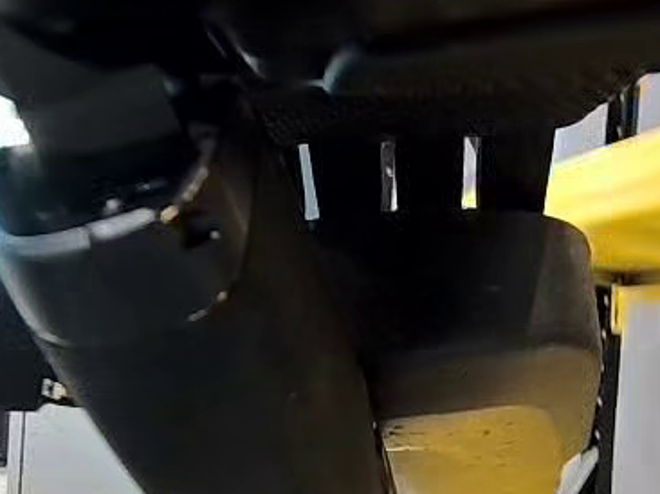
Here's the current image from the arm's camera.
**Measure the straight-line distance from the point at x=558, y=121 to the point at x=255, y=399. [cm] Tell me briefly.**
roughly 5.4 cm

**Depth ordering question: the point at x=201, y=132 in front of the point at x=473, y=406 relative to the camera? Answer yes or no.**
yes

**Say whether the point at x=350, y=442 is located less than 3.3 cm from the camera that shot this. Answer yes or no.**
no

**What's the distance from my viewpoint to the point at x=255, y=399 in cm? Tell me briefly.**
I'd say 6.0 cm.

**I want to know how far the point at x=289, y=341 is from the camera. [cm] Tell me briefly.**
It's 6.0 cm away.

**How far from the camera would you say the point at x=558, y=121 is in cm? Tell me briefly.**
Maybe 7.5 cm.

**Work out how far the point at x=350, y=442 is from the point at x=201, y=132. [cm] Tell me briefly.**
I get 4.2 cm.

